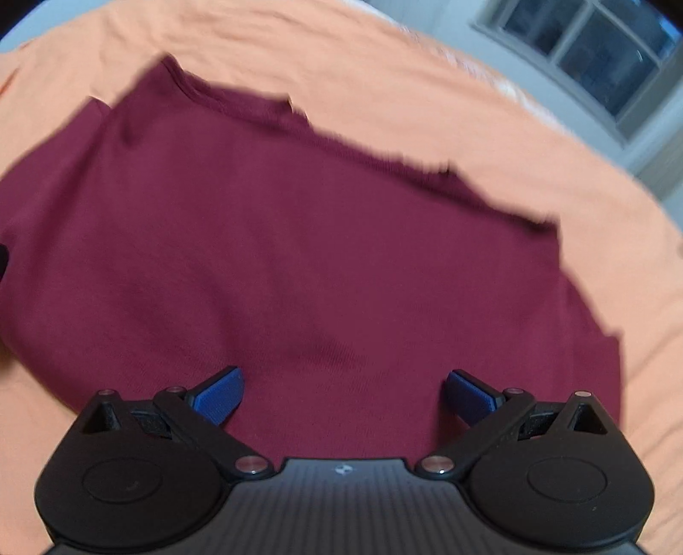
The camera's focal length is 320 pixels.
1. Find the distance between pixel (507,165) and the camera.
Maybe 32.4 centimetres.
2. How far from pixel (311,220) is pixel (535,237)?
Close to 18.6 centimetres.
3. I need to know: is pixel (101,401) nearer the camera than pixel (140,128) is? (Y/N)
Y
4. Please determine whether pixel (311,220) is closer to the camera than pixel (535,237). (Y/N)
Y
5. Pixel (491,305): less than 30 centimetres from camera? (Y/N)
Y
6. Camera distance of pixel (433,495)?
Depth: 4.9 centimetres.
